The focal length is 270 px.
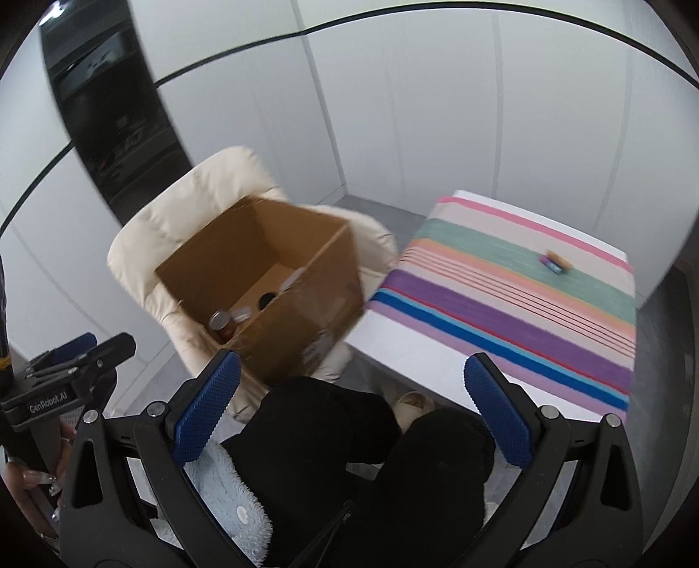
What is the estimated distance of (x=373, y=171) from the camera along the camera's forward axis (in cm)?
133.3

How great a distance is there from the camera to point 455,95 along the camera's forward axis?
0.77 meters

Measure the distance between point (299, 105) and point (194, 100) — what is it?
52.9 centimetres

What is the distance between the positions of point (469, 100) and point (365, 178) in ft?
2.49

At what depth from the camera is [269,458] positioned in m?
0.25

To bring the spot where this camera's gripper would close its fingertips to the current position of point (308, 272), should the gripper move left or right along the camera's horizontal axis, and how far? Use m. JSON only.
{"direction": "left", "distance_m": 0.058}

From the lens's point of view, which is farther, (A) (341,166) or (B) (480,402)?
(A) (341,166)

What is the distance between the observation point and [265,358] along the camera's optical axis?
35.0 cm

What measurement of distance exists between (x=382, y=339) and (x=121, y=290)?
3.313 feet

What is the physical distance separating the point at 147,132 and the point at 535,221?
1.25 meters

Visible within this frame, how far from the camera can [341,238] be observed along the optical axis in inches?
15.68

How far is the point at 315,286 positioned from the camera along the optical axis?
0.38m

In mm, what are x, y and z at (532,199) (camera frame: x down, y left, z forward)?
(-300, -713, 849)

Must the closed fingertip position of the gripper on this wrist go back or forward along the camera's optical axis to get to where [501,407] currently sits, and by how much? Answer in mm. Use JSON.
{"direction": "back", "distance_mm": 56}

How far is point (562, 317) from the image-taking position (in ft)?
1.27

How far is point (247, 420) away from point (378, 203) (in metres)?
1.33

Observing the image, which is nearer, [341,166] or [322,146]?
[322,146]

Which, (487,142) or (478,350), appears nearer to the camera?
(478,350)

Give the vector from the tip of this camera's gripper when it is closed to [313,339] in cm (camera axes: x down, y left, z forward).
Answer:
(6.6, 6.2, 29.9)

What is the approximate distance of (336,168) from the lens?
1.46 m

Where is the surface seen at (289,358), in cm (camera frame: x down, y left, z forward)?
(12.6, 9.4, 39.5)

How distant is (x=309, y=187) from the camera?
1371 mm

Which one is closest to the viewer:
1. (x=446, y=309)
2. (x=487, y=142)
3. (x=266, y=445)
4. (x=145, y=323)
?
(x=266, y=445)

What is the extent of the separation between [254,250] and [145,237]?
0.29 metres

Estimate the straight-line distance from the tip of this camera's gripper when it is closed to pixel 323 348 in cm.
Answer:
35.2

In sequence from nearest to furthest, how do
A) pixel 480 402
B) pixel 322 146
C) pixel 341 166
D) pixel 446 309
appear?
pixel 480 402 → pixel 446 309 → pixel 322 146 → pixel 341 166

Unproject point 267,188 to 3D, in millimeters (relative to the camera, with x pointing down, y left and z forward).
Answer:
(-239, 225, 682)
